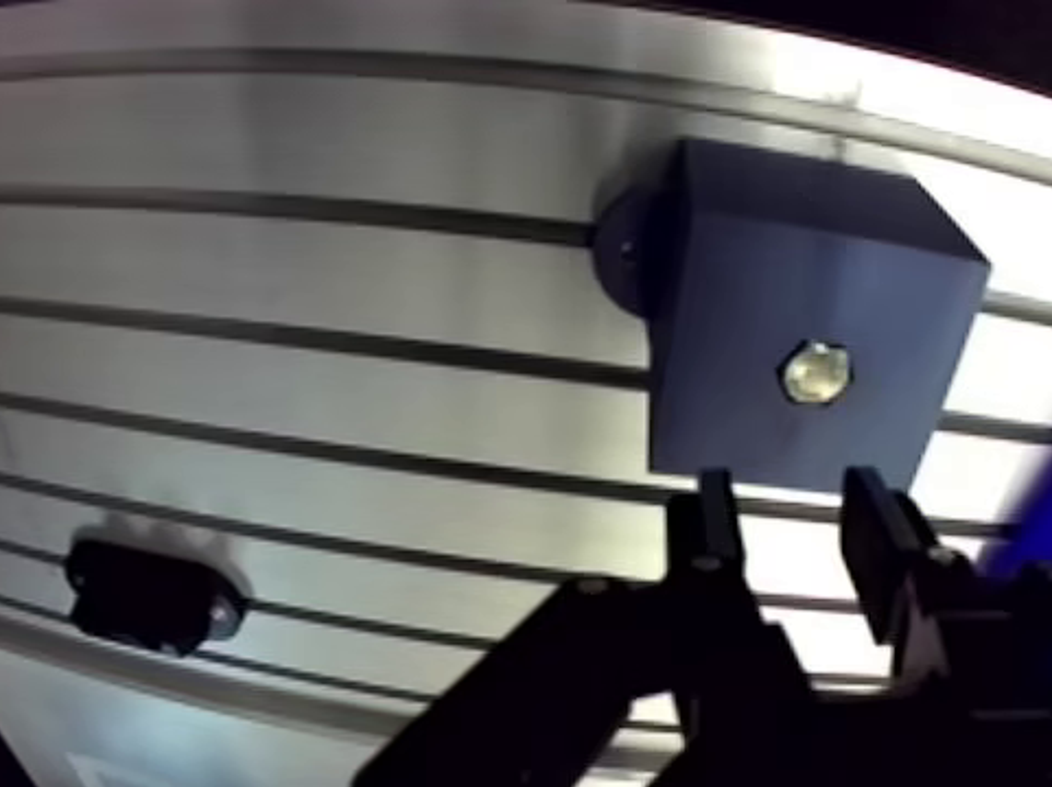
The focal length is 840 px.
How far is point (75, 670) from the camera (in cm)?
39.0
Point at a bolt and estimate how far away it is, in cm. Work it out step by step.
Location: (816, 366)
Opposite edges: (781, 372), (849, 372)
Size in the image = 849 - 781 = 68 px
True size ≈ 1.7 cm
Depth = focal length × true size / size in the image = 840 × 1.7 / 68 = 21.0 cm
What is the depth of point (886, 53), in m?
0.226
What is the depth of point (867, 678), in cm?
38.1
